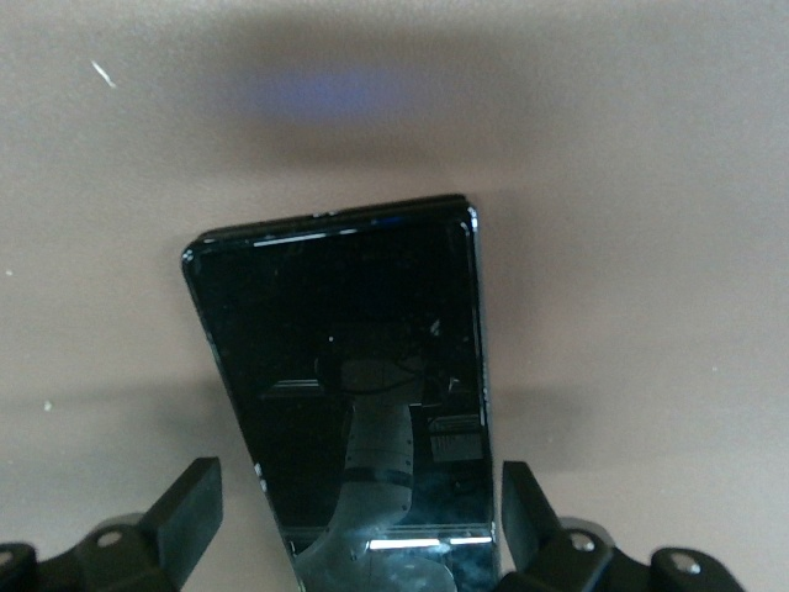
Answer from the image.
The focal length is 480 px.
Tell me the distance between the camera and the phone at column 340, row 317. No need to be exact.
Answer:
approximately 12 centimeters
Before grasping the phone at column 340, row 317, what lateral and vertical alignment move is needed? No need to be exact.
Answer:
0 centimeters left, then 6 centimeters up
